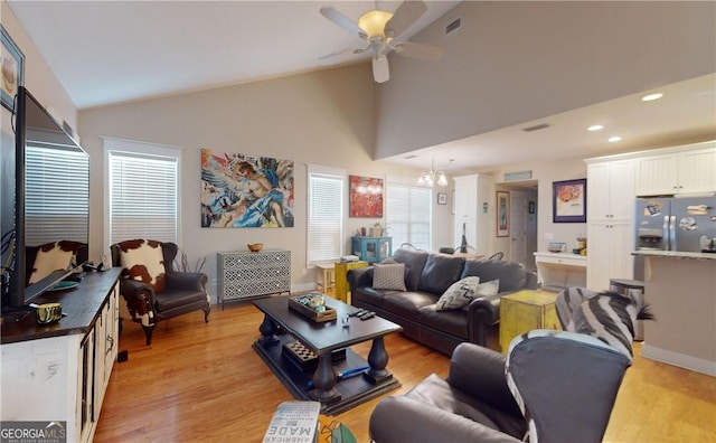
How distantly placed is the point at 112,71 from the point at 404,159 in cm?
458

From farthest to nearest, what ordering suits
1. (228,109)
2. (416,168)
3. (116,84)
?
1. (416,168)
2. (228,109)
3. (116,84)

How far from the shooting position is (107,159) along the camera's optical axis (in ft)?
12.2

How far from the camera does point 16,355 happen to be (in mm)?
1209

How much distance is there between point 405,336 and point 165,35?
143 inches

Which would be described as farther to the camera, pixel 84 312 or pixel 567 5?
pixel 567 5

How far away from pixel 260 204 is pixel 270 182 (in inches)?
15.1

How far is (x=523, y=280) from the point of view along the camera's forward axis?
9.70 ft

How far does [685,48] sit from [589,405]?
3381mm

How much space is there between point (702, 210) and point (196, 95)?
20.8 feet

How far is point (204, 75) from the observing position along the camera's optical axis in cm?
369

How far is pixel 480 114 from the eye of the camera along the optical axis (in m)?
4.10

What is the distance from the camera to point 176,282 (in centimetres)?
362

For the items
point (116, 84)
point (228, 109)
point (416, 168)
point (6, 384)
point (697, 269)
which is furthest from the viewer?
point (416, 168)

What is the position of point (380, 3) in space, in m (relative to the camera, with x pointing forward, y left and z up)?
(3.74, -0.29, 2.73)

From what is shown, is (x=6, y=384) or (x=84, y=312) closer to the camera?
(x=6, y=384)

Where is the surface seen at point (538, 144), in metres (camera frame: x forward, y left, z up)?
(4.62, -2.80, 1.19)

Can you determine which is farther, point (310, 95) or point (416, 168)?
point (416, 168)

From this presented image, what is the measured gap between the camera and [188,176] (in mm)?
4234

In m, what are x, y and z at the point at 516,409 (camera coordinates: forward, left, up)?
(1.40, -0.74, -0.88)

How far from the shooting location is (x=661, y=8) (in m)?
2.65

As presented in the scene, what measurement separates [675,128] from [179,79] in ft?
20.3

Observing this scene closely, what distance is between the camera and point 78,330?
1276mm
